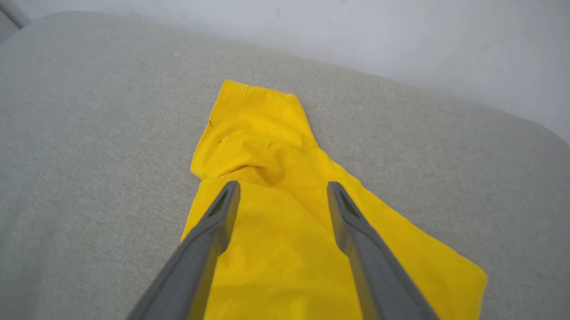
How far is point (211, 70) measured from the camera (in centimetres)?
34.1

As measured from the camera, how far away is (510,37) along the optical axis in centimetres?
33.6

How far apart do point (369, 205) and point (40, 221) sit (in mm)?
358

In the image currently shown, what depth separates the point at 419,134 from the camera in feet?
0.98

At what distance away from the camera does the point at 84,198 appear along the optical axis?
0.778ft

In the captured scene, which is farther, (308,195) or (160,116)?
(160,116)

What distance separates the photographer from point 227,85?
0.923ft

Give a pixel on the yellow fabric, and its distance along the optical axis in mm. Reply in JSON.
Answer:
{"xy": [263, 129], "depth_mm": 269}

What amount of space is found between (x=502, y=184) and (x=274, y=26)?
0.48 m

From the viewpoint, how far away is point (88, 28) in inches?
15.95

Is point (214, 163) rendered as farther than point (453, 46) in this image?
No

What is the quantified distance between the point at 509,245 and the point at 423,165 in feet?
0.41

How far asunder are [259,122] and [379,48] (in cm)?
32.5

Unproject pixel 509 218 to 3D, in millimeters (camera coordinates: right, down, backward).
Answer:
(268, 70, -248)

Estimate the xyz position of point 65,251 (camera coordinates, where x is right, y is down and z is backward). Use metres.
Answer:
(-0.227, 0.096, -0.219)

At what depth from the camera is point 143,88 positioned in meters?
0.31

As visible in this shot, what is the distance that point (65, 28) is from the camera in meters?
0.41
